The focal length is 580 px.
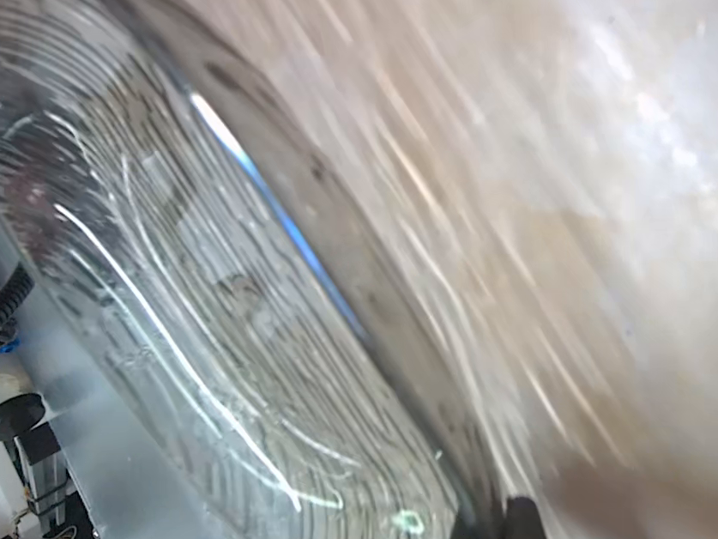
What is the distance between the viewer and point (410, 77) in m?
0.091

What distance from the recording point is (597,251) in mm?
74

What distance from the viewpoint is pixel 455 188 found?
9.2cm

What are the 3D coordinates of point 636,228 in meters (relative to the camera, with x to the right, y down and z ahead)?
(0.036, -0.005, 0.068)

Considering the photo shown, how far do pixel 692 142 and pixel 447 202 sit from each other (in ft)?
0.142

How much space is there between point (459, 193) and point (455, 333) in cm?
2.7

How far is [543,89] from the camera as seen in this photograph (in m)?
0.071

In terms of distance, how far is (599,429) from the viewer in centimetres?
8.7

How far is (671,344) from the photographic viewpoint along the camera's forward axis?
7.0 centimetres

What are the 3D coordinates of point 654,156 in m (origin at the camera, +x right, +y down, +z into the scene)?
(0.035, -0.013, 0.062)

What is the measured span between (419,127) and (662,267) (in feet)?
0.146

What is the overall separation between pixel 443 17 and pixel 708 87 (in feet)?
0.131

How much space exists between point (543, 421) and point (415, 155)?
47 mm

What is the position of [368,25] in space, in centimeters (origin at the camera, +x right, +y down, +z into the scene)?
(0.2, -3.8, 9.5)

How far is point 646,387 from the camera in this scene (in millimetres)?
76

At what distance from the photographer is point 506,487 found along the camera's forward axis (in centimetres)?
11.1

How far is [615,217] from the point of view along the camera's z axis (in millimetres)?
70
